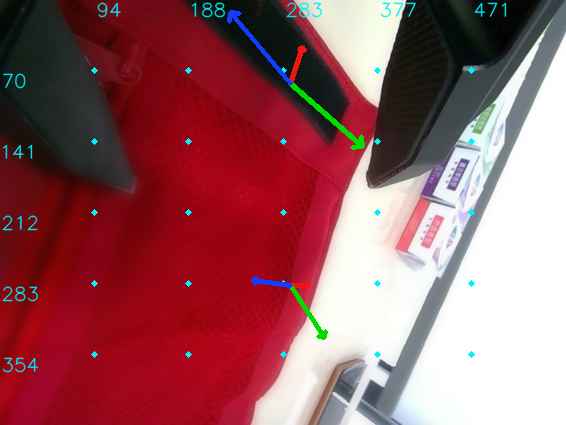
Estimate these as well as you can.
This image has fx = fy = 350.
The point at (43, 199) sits 8.3 cm from the camera.
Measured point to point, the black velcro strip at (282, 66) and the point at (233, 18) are 2.8 cm apart.
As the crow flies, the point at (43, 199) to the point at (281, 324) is 13.4 cm.
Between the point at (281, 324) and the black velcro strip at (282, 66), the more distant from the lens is the point at (281, 324).
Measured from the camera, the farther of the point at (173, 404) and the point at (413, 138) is the point at (173, 404).
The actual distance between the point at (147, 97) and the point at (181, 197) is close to 3.3 cm.
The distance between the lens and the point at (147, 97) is 9.4 cm.
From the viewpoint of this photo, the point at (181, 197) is 11.3 cm away.
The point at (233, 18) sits 10.2 cm from the camera.
